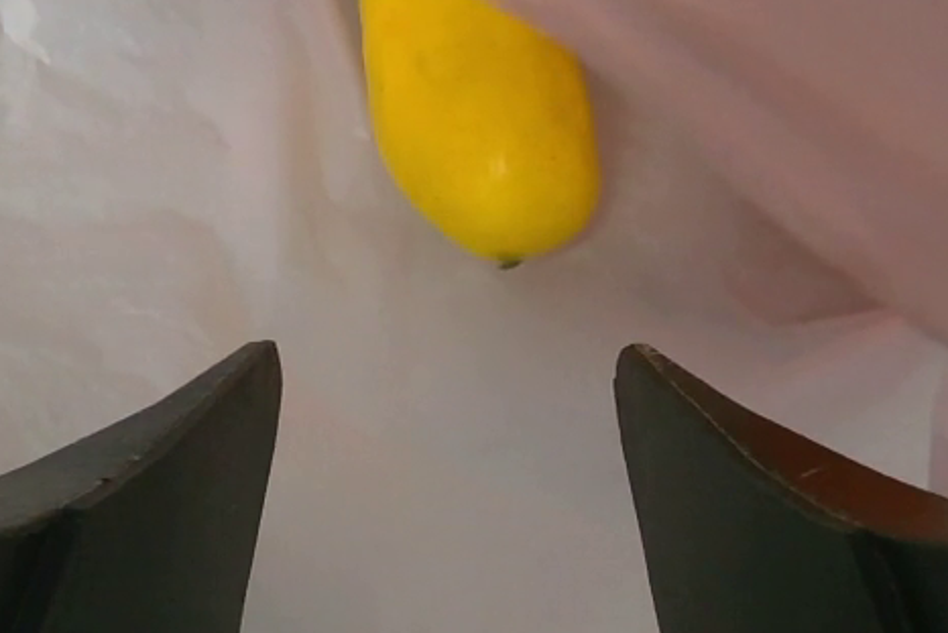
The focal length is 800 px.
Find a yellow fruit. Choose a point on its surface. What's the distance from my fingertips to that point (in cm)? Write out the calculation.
Where the fingertips would meet: pixel (446, 360), depth ≈ 14.9 cm
Yellow fruit: pixel (477, 110), depth ≈ 21.4 cm
Forward = object depth − fingertip depth = 21.4 − 14.9 = 6.5 cm
Right of the fingertips ≈ 0.8 cm
Down from the fingertips ≈ -6.0 cm
Distance = √(forward² + right² + down²) = √(6.5² + 0.8² + (-6.0)²) = 8.9 cm
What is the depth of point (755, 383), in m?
0.237
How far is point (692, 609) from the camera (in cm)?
10.3
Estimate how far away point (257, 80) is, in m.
0.268
